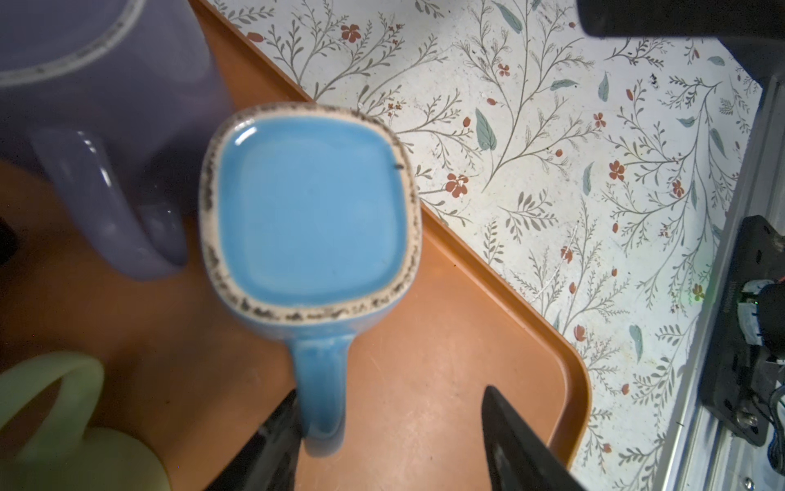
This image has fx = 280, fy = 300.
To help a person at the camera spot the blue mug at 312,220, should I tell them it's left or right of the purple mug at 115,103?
right
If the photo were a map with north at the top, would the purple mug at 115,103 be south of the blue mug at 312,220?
no
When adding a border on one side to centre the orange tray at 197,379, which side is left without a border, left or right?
right
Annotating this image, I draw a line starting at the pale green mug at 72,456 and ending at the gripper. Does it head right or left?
right
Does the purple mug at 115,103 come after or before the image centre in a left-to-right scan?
before
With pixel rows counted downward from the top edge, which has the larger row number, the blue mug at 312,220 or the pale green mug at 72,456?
the pale green mug
